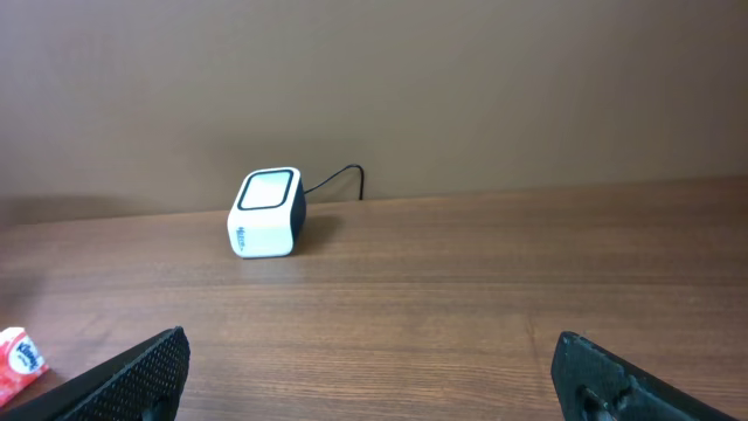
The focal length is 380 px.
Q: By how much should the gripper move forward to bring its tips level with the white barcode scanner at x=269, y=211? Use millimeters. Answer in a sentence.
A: Projected onto the approach axis, the distance from the fingertips to the white barcode scanner at x=269, y=211 comes to 384 millimeters.
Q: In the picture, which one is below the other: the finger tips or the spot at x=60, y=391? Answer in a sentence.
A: The spot at x=60, y=391 appears below the finger tips in the picture.
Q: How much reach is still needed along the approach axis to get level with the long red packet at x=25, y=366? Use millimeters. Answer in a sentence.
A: For the fingertips to be even with the long red packet at x=25, y=366, the arm must advance 184 millimeters.
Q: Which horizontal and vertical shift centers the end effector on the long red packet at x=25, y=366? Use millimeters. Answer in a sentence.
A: In the wrist camera view, aligning the jaws with the long red packet at x=25, y=366 takes a move of 323 millimeters left and 208 millimeters down.
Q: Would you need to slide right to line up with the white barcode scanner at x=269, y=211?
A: no
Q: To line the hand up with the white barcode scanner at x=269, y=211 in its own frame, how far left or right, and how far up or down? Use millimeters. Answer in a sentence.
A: In gripper coordinates, pointing the fingers straight at the white barcode scanner at x=269, y=211 calls for a shift of 137 millimeters left and 140 millimeters down.
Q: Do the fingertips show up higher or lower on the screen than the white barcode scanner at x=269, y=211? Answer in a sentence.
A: The fingertips are lower in the frame.
